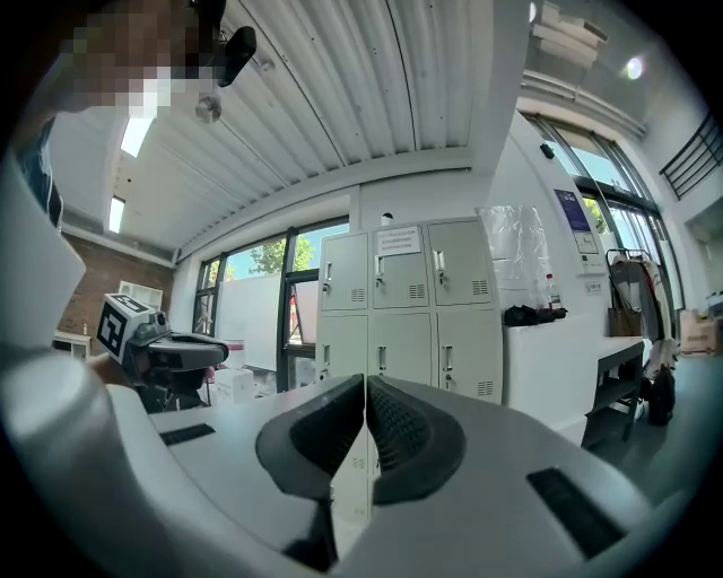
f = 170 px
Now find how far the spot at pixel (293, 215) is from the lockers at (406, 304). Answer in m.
They're about 1.82 metres apart.

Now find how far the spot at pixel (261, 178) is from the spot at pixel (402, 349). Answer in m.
They're about 2.31 metres apart.

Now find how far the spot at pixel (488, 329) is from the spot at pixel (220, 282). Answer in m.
They're about 3.60 metres apart.

